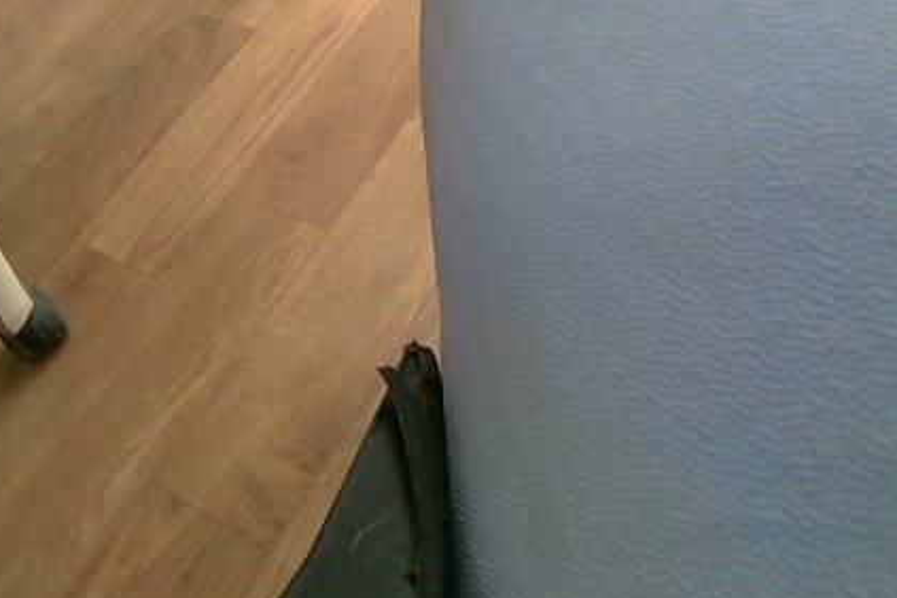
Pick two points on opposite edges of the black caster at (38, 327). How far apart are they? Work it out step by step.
Physical span ≈ 5.0 cm
Opposite edges: (18, 358), (54, 305)
Span in pixels = sqrt((54 - 18)^2 + (358 - 305)^2) = 64 px
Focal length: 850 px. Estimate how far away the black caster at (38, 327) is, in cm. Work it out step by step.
Distance = focal length * physical span / span in pixels = 850 * 5.0 / 64 = 66.4 cm
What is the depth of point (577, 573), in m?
0.06
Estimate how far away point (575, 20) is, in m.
0.07
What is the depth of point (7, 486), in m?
0.63
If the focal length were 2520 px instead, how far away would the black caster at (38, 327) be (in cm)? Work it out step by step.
Distance = focal length * physical span / span in pixels = 2520 * 5.0 / 64 = 196.9 cm
